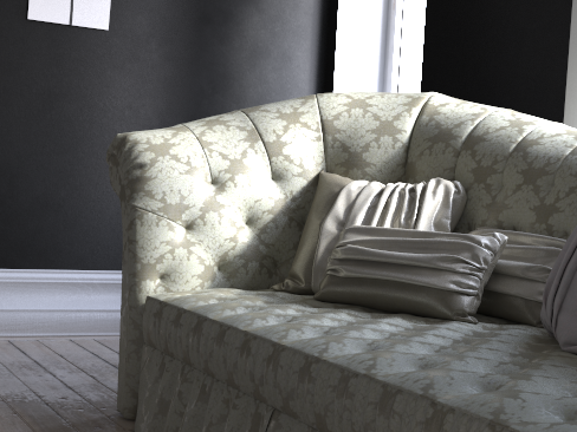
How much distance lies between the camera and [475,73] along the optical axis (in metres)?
4.53

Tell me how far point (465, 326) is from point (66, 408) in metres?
1.47

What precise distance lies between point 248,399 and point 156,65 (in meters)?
3.06

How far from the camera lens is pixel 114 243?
5.23 m

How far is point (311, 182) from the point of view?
3567 millimetres

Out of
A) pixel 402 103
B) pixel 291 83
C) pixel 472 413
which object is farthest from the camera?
pixel 291 83

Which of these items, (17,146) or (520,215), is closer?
(520,215)

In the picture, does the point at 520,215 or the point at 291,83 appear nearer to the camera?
the point at 520,215

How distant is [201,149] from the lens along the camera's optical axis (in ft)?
11.4

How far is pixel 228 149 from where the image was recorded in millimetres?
3510

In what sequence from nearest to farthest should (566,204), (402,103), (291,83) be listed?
(566,204), (402,103), (291,83)

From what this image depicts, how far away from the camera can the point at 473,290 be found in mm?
2753

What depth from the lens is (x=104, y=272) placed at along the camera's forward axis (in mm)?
5208

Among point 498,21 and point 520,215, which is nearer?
point 520,215

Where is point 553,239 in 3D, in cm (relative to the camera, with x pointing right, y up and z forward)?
(70, -6, 282)

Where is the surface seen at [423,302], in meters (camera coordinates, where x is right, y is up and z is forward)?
(0.35, -0.23, 2.77)

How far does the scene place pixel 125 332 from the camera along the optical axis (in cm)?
336

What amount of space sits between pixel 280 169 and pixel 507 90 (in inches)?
49.5

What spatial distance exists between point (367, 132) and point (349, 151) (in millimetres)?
87

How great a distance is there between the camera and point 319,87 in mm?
5706

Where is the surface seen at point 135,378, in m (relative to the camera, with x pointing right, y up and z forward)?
(-0.49, -0.52, 3.32)

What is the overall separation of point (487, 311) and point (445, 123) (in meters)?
0.83

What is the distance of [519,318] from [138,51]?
119 inches
